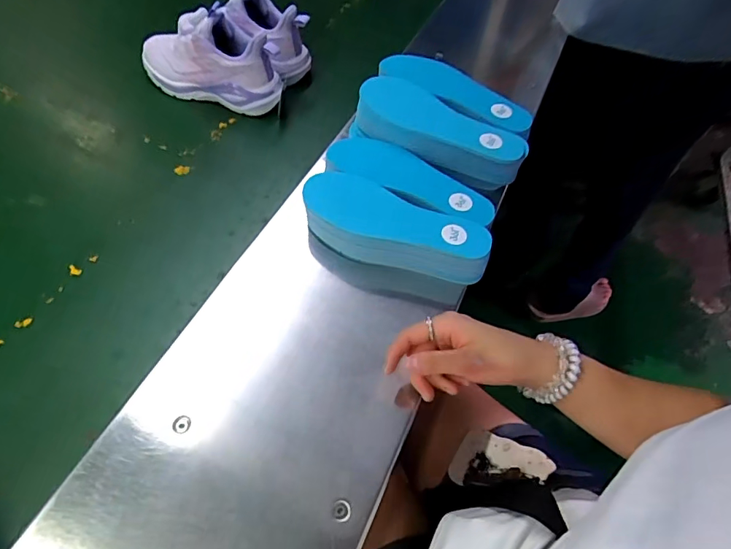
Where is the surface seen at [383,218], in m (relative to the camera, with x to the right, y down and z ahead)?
(0.019, -0.059, 0.489)

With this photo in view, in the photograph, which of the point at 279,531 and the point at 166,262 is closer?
the point at 279,531

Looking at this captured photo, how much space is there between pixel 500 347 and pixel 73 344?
419 mm

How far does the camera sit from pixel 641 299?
4.329 ft

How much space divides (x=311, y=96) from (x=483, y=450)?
0.541 metres

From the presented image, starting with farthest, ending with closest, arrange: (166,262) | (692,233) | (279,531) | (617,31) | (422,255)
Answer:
(692,233), (617,31), (166,262), (422,255), (279,531)

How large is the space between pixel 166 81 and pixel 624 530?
723 millimetres

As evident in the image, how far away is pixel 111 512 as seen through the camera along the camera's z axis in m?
0.362

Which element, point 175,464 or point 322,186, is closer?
point 175,464

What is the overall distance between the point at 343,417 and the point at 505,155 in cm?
33.7

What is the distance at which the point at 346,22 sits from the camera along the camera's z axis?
0.848 meters

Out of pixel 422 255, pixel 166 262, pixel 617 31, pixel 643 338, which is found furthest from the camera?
pixel 643 338

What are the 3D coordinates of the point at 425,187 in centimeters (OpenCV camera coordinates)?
(6.8, -9.8, 52.1)

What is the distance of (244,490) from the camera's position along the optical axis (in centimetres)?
37.6

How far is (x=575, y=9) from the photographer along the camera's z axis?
76.8cm

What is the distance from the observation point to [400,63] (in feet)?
1.944

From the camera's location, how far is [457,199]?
0.516 m

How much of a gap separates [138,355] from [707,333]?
141.8 centimetres

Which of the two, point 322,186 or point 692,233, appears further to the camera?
point 692,233

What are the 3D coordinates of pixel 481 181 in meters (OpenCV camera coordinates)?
(0.141, -0.113, 0.561)

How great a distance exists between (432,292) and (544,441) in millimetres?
235

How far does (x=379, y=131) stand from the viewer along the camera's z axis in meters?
0.552

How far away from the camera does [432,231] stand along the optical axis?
1.568 feet
